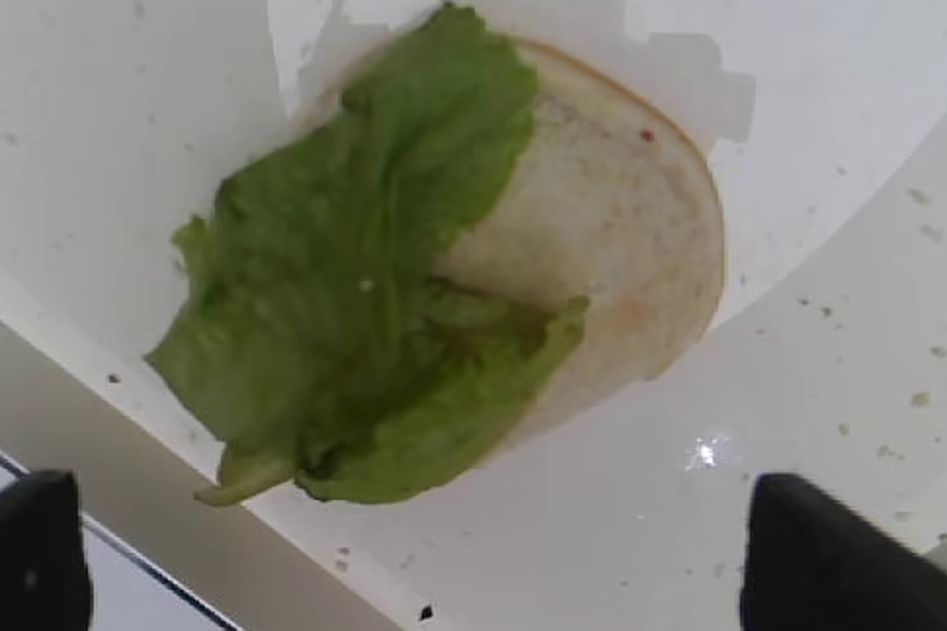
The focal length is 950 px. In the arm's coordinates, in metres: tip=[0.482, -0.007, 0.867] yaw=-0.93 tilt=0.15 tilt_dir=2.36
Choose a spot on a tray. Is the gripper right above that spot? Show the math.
Tray: at (22, 401)
Spot straight below the gripper: (463, 337)
Offset right in the image: about -0.098 m
Offset up in the image: about -0.031 m
Image right, in the arm's axes = (cos(yaw), sin(yaw)) = (cos(-0.93), sin(-0.93)) = (0.598, -0.802)
Image up, in the arm's axes = (-sin(yaw), cos(yaw)) = (0.802, 0.598)
Move = offset right * image right + offset up * image up = -0.098 * (0.598, -0.802) + (-0.031) * (0.802, 0.598) = (-0.083, 0.060) m
Target = tip + move = (0.482, -0.007) + (-0.083, 0.060) = (0.399, 0.053) m
Distance to move = sqrt((-0.083)^2 + 0.060^2) = 0.102 m
Lined up (within 0.02 m)? 0.102 >= 0.02, so no
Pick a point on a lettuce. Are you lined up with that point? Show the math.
Lettuce: at (356, 315)
Spot straight below the gripper: (463, 337)
Offset right in the image: about -0.019 m
Offset up in the image: about 0.005 m
Image right, in the arm's axes = (cos(yaw), sin(yaw)) = (cos(-0.93), sin(-0.93)) = (0.598, -0.802)
Image up, in the arm's axes = (-sin(yaw), cos(yaw)) = (0.802, 0.598)
Move = offset right * image right + offset up * image up = -0.019 * (0.598, -0.802) + 0.005 * (0.802, 0.598) = (-0.007, 0.018) m
Target = tip + move = (0.482, -0.007) + (-0.007, 0.018) = (0.475, 0.011) m
Distance to move = sqrt((-0.007)^2 + 0.018^2) = 0.019 m
Lined up (within 0.02 m)? 0.019 < 0.02, so yes
